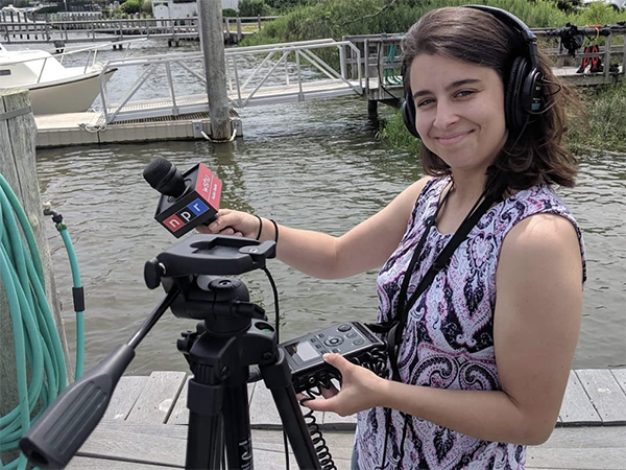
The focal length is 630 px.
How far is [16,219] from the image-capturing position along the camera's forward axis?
2.04 metres

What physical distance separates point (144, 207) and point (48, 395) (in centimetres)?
576

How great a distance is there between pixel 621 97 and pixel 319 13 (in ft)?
43.5

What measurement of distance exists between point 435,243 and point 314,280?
428 centimetres

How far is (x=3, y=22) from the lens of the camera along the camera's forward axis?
36750 millimetres

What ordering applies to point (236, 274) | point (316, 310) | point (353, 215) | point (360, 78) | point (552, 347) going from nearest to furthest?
1. point (236, 274)
2. point (552, 347)
3. point (316, 310)
4. point (353, 215)
5. point (360, 78)

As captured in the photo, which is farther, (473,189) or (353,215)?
(353,215)

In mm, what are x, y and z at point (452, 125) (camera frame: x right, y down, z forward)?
(258, -202, 1159)

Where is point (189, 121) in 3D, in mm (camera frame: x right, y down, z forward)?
(-2137, -1957, 10820)

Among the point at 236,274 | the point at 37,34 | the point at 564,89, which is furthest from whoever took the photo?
the point at 37,34

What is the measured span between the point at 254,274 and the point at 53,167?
5.45 metres

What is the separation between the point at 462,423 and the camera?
112 centimetres

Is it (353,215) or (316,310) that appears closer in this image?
(316,310)

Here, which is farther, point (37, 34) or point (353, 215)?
point (37, 34)

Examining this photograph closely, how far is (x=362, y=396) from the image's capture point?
1118mm

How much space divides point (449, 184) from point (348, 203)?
595 cm

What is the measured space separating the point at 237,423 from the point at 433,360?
1.31 ft

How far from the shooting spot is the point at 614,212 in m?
6.60

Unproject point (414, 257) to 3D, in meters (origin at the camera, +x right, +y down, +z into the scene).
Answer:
(0.21, 0.05, 1.27)

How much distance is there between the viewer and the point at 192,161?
9445 millimetres

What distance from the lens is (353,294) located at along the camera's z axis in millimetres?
5215

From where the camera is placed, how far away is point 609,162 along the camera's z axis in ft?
27.4

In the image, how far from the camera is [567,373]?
1055 millimetres
